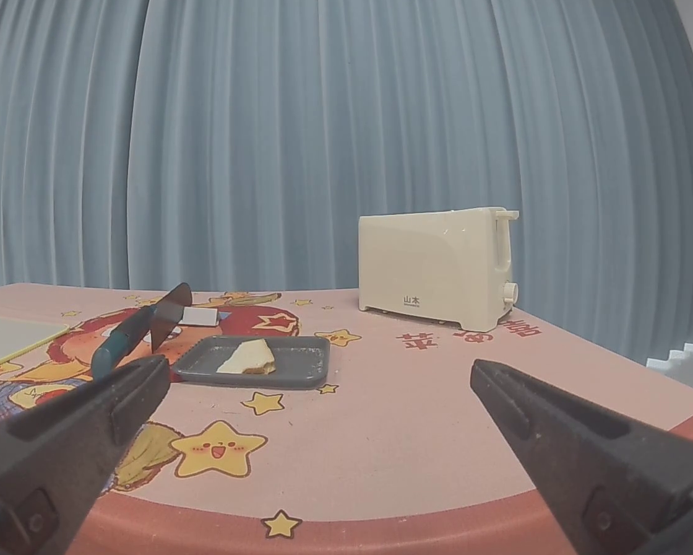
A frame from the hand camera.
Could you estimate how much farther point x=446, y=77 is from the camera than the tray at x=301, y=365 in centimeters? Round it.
76 cm

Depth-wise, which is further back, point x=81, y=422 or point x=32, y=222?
Point x=32, y=222

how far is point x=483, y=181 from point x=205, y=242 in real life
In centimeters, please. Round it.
113 cm

